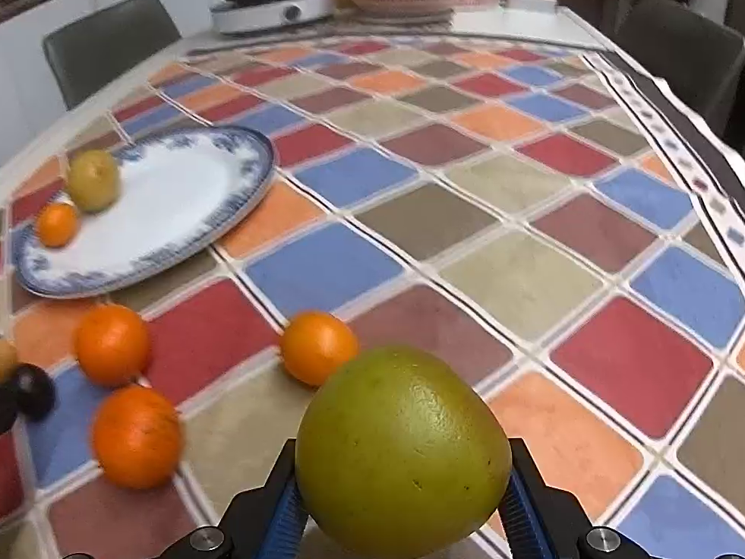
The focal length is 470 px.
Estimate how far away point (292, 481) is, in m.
0.10
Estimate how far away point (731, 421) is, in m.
0.18
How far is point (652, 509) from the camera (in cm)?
15.4
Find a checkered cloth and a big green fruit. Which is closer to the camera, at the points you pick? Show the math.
Checkered cloth: pixel (474, 258), depth ≈ 25.2 cm
Big green fruit: pixel (402, 456), depth ≈ 8.5 cm
Comparison: 8.5 < 25.2
Closer to the camera: big green fruit
